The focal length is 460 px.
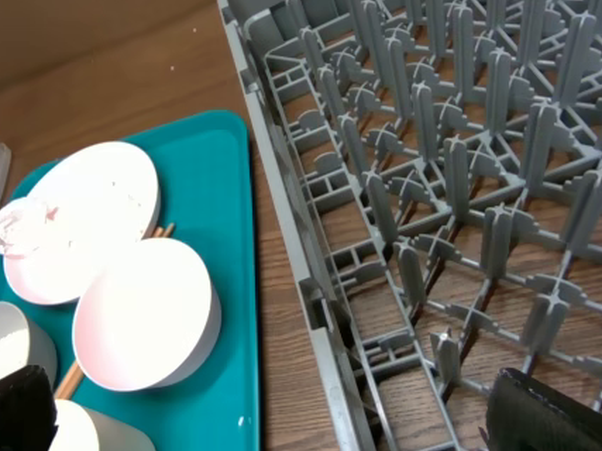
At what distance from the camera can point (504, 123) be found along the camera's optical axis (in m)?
0.351

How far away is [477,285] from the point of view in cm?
32.0

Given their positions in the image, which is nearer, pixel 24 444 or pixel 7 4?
pixel 24 444

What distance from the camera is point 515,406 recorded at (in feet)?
0.290

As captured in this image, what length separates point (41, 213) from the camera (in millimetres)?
482

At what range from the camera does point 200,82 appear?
530mm

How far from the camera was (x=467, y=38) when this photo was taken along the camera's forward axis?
13.61 inches

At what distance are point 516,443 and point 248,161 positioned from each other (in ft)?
1.214

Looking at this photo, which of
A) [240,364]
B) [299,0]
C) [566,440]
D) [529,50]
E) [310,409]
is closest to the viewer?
[566,440]

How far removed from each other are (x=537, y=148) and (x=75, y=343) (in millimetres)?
352

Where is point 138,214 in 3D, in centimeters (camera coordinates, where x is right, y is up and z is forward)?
(-16.0, 1.1, 44.0)

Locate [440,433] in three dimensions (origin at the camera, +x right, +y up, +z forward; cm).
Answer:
(8.3, -12.5, 28.1)

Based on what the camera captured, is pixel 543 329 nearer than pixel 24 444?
No

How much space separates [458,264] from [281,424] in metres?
0.167

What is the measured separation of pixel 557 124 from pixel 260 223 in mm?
241

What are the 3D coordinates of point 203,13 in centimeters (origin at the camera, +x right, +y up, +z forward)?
(-13.0, 28.3, 59.9)

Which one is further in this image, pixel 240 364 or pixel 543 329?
pixel 240 364

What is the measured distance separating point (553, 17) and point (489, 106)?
0.119 meters

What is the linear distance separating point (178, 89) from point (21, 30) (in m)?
0.276

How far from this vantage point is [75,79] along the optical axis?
0.624 metres

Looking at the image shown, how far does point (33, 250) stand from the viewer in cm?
46.2

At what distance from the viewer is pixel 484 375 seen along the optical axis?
0.961ft

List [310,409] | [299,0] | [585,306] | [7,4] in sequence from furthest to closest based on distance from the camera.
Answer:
[7,4], [299,0], [310,409], [585,306]
